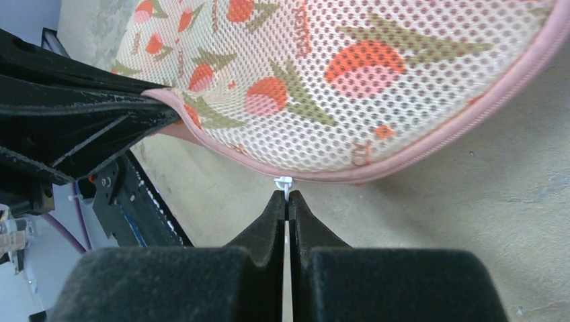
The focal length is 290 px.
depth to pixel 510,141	14 centimetres
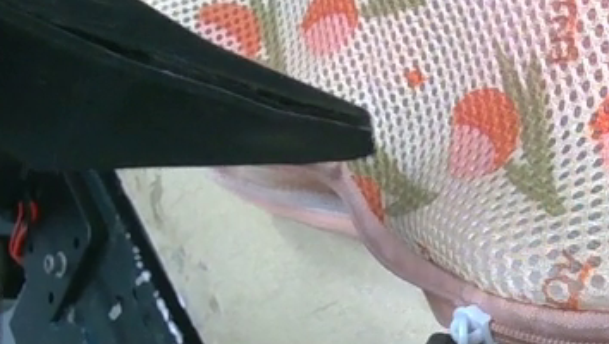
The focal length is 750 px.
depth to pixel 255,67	14 centimetres
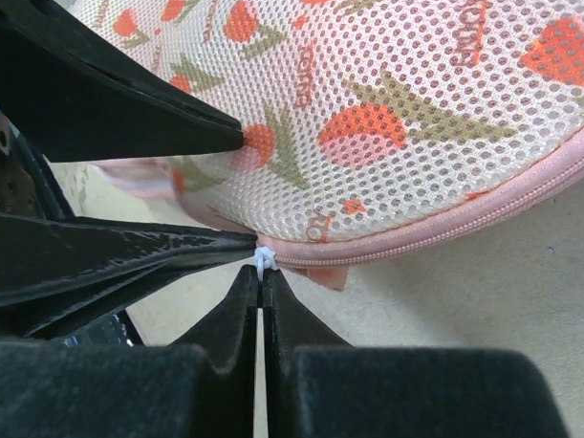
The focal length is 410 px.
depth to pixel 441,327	18 centimetres
